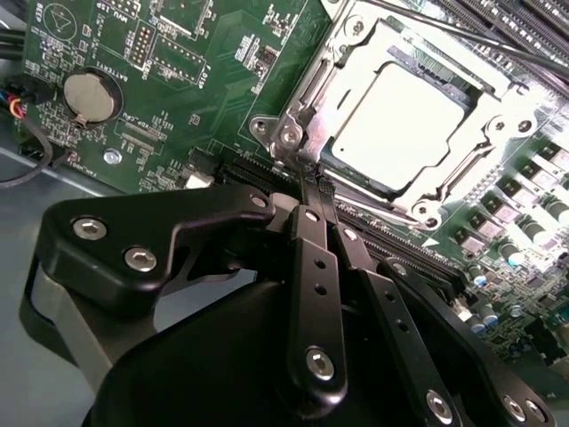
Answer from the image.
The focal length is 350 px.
Operator: I want the one farther from the camera, point (340, 138) or point (226, 314).
Robot: Point (340, 138).
Operator: Please determine how far apart point (236, 27) and point (196, 73) are. [centimeters]
Robot: 2.4 cm.
Operator: Does point (501, 273) fall at a range of less than 30 cm from the camera?
Robot: Yes.
